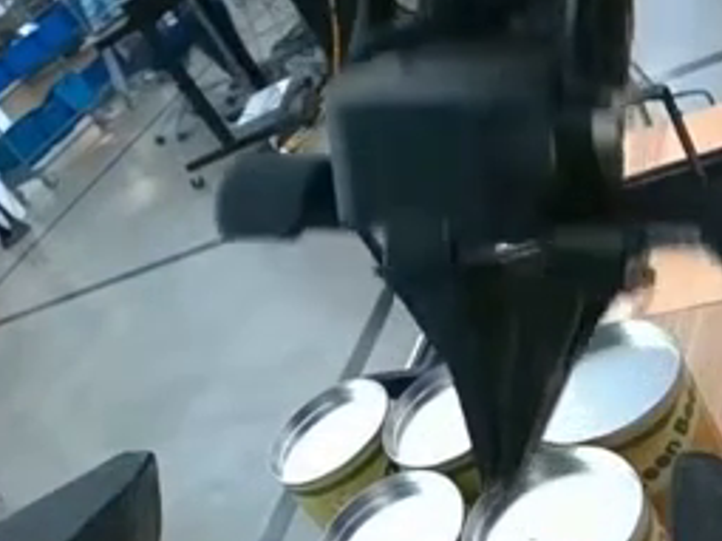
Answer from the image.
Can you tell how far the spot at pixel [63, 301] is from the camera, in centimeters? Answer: 461.9 cm.
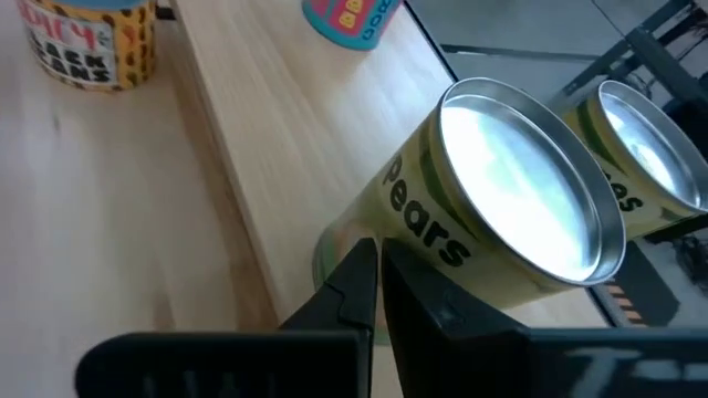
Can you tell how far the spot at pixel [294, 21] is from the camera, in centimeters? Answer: 24.6 cm.
